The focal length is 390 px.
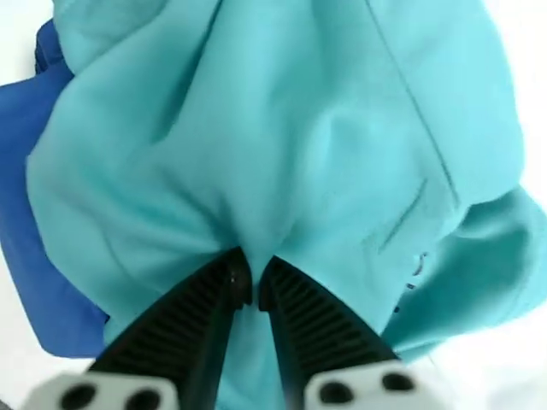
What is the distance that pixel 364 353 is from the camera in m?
0.085

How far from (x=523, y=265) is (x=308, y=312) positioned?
0.091 metres

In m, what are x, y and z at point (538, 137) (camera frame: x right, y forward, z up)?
(0.122, 0.179, 0.031)

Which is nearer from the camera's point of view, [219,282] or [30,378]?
[219,282]

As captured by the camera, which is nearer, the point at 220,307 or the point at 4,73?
the point at 220,307

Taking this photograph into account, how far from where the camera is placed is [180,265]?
143 mm

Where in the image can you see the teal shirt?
[282, 128]

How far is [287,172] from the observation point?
0.129m

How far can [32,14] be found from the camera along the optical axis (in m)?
0.226

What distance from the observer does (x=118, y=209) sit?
0.138m

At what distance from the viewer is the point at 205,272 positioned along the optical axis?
11.8 cm

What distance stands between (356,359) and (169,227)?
82mm

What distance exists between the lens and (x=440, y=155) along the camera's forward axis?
0.433 feet

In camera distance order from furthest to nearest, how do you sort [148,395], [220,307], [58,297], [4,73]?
[4,73] → [58,297] → [220,307] → [148,395]

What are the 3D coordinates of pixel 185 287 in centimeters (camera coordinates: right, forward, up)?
(-2.5, 10.9, -2.3)

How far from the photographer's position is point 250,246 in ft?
0.438

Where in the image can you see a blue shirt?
(51, 282)

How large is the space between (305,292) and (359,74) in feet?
0.233

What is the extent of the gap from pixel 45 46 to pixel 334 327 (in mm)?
178
